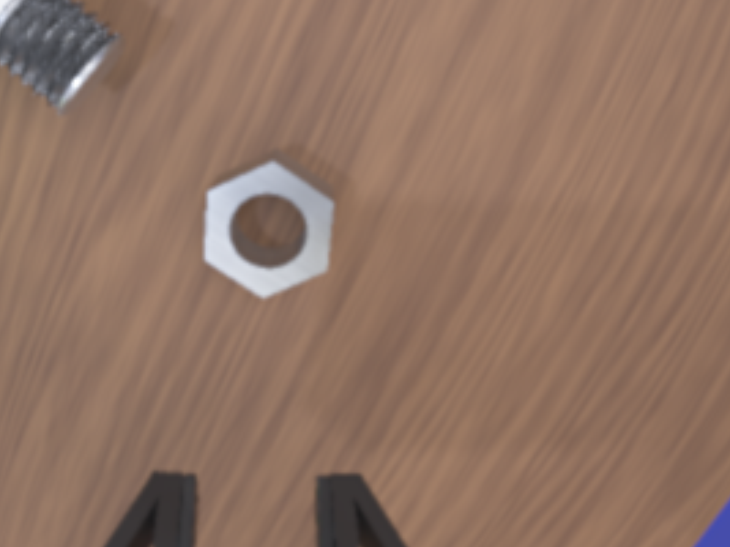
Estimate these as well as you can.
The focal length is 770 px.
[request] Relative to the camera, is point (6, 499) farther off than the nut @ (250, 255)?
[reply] Yes
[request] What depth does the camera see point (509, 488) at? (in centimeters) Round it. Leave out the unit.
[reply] 25
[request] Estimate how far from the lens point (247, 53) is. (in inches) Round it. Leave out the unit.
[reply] 8
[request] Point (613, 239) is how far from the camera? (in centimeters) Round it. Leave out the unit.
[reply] 22
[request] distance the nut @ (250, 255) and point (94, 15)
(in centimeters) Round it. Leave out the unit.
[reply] 8
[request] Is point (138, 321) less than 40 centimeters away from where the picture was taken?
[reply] Yes
